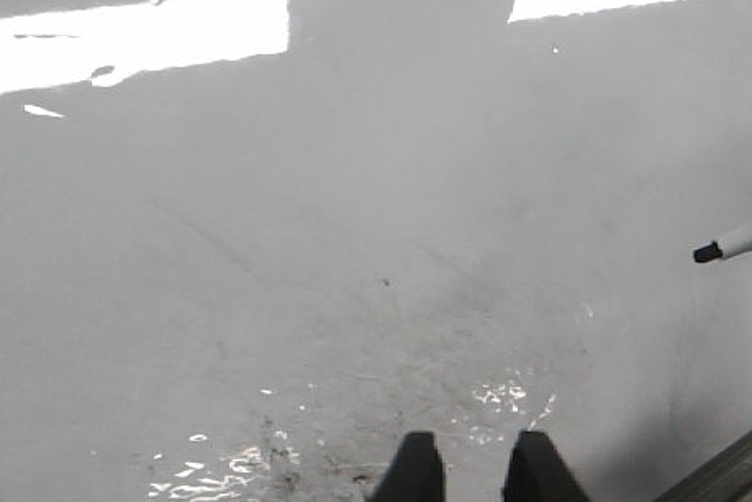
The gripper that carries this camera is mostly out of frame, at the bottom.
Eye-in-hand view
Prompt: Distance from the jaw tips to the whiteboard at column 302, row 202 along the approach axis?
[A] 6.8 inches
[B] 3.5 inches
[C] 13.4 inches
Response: [A]

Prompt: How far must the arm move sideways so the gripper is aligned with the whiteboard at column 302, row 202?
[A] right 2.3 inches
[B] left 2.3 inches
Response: [B]

